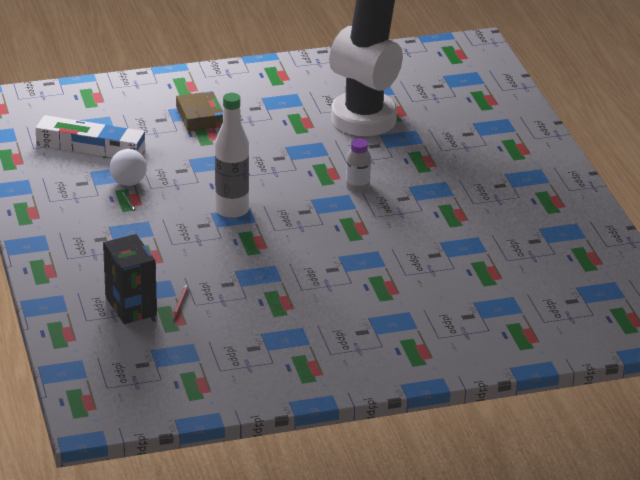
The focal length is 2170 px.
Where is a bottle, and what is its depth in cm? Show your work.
Position in the image: (358, 166)
Opposite edges: (358, 139), (358, 192)
Apparent span = 192 - 139 = 53 px
Real span: about 9.9 cm
Depth = focal length * real span / apparent span = 2170 * 9.9 / 53 = 405.3 cm
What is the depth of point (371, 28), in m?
3.999
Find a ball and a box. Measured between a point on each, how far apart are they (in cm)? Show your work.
Ball: at (128, 167), depth: about 389.2 cm
Box: at (130, 278), depth: about 354.3 cm
Gap across the image: about 19.6 cm
Depth gap = 389.2 - 354.3 = 34.9 cm
Total distance = sqrt(gap across the image^2 + depth gap^2) = sqrt(19.6^2 + 34.9^2) = 40.0 cm
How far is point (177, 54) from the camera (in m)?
5.948
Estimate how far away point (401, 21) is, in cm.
612.9
